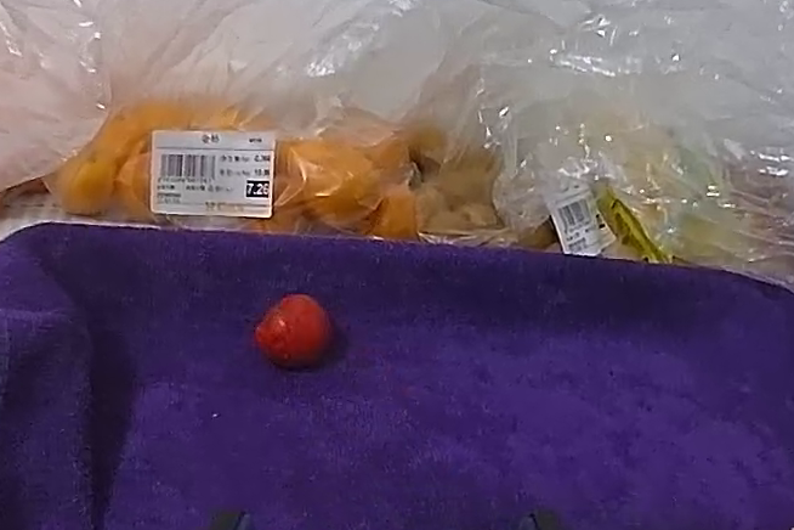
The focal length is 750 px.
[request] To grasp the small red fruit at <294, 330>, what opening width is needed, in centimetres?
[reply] I'd estimate 2.5 centimetres.
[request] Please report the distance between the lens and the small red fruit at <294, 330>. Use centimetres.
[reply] 24.6 centimetres, roughly.
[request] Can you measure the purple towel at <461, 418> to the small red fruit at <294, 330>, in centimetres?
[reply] I'd say 6.4 centimetres.
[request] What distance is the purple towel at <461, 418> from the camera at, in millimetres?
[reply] I'd say 251 millimetres.
